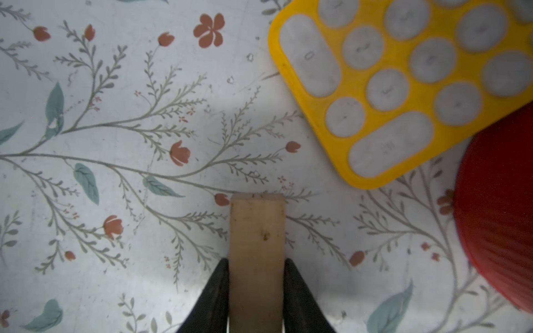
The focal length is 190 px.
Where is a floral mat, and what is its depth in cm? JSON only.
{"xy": [115, 86], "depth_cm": 9.9}
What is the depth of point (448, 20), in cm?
7.3
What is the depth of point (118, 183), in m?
0.101
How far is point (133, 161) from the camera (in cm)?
10.0
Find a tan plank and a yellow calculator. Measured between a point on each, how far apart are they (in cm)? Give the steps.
Tan plank: pixel (257, 225), depth ≈ 8.2 cm
Yellow calculator: pixel (404, 86), depth ≈ 7.7 cm
Offset across the image ≈ 8.3 cm
Depth offset = 8.2 - 7.7 = 0.5 cm
Straight-line distance = √(offset across the image² + depth offset²) = √(8.3² + 0.5²) = 8.3 cm
